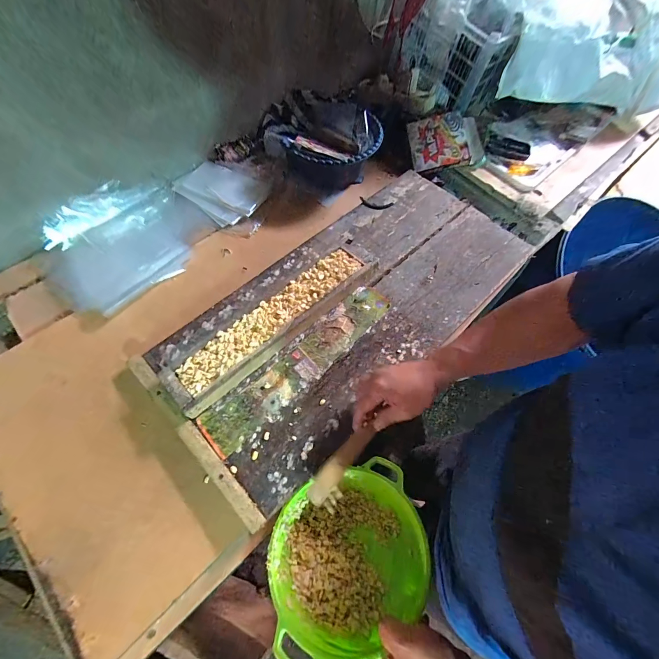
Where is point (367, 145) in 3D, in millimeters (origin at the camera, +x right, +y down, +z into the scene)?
(90, -431, 736)

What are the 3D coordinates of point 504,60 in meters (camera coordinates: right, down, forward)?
(0.421, -0.648, 0.755)

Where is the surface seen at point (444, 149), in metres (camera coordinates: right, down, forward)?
(0.289, -0.450, 0.785)

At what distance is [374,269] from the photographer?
61.1 cm

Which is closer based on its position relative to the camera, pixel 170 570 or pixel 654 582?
pixel 654 582

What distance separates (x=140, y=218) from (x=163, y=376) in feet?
1.39

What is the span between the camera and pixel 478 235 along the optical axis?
2.236 feet

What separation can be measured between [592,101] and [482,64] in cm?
32.3

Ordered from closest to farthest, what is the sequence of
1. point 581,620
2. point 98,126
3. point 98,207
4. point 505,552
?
point 581,620, point 505,552, point 98,126, point 98,207

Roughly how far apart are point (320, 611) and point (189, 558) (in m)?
0.19

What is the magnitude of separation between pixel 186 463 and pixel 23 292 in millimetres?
495

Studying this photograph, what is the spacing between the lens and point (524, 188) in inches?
30.01

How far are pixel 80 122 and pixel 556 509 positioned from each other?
866mm

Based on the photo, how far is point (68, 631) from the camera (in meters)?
0.40

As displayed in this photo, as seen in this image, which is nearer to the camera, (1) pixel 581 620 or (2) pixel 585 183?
(1) pixel 581 620

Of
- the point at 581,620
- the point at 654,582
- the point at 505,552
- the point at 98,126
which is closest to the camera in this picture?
the point at 654,582

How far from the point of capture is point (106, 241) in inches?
26.54

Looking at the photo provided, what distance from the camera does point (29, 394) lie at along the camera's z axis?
530 mm

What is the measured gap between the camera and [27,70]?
0.47 meters

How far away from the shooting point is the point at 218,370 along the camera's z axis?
0.50m

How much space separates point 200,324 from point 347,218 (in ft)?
1.28

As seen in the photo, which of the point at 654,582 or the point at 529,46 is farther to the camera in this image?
the point at 529,46

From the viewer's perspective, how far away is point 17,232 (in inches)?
24.68
